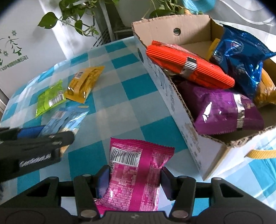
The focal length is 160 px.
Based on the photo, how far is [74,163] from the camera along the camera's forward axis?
196 mm

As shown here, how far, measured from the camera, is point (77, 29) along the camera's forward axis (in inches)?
17.73

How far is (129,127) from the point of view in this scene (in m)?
0.219

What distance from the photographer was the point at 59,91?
28.6cm

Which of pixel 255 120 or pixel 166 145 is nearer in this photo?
pixel 255 120

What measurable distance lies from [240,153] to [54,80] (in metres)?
0.410

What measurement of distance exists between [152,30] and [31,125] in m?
0.306

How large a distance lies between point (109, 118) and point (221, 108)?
6.25 inches

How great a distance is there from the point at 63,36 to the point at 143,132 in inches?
15.22

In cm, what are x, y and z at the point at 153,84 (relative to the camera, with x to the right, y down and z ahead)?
(2.6, -4.8, 27.0)

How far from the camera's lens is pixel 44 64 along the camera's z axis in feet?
1.456

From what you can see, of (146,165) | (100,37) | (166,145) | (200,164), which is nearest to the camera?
(146,165)

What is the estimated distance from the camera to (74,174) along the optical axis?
18.5cm

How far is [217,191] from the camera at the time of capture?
0.217ft

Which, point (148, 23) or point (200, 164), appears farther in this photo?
point (148, 23)

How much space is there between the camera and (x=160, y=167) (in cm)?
12.4

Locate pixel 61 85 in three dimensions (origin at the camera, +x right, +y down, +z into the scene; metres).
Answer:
(-0.163, -0.061, 0.308)

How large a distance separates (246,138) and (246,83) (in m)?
0.101

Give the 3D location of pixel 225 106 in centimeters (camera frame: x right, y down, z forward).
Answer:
(8.5, -0.7, 13.7)

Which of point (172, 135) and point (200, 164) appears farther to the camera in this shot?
point (172, 135)

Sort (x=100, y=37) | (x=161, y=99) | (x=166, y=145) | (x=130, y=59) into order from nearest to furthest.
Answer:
(x=166, y=145) < (x=161, y=99) < (x=130, y=59) < (x=100, y=37)

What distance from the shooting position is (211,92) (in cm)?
14.3

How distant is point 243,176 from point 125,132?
167mm
